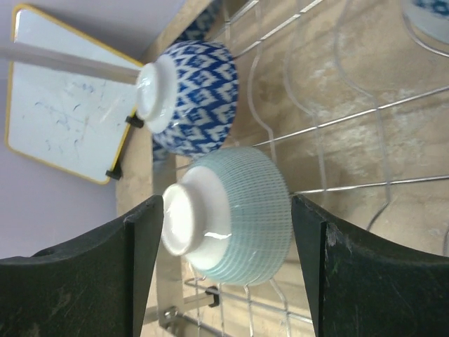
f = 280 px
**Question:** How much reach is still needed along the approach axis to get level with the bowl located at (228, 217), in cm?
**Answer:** 0.7

